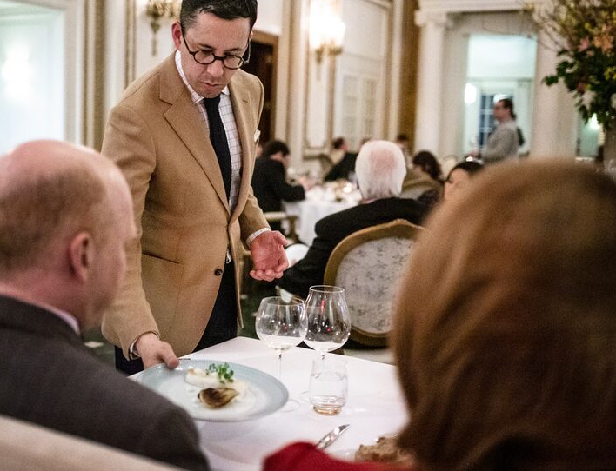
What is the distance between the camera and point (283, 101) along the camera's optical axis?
9058mm

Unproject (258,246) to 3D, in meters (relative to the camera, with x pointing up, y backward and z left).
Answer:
(-0.03, -2.16, 0.14)

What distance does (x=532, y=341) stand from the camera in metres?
0.66

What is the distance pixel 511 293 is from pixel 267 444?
801mm

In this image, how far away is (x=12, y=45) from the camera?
6363 millimetres

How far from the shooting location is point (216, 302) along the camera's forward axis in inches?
86.1

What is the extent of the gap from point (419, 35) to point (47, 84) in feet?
20.9

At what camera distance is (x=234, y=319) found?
228 cm

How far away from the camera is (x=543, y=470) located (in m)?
0.68

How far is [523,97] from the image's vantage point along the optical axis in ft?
48.7

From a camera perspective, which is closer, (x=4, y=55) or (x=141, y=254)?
(x=141, y=254)

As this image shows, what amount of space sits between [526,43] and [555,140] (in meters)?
4.67

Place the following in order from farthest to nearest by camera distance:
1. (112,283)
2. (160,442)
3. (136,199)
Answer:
(136,199) > (112,283) > (160,442)

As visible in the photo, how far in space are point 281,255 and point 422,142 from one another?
359 inches

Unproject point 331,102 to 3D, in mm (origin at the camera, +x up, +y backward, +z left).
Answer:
(1732, -9845, -299)

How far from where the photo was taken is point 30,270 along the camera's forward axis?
1.03 metres

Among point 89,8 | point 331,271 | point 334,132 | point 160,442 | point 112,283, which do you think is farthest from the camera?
point 334,132

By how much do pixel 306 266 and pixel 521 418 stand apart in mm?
2286

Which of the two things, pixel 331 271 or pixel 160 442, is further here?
pixel 331 271

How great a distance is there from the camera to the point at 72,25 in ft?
19.6

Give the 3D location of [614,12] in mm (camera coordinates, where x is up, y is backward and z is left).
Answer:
(1047, -3555, -1439)

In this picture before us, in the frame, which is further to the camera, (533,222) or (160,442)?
(160,442)

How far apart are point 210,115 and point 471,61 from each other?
1417 cm
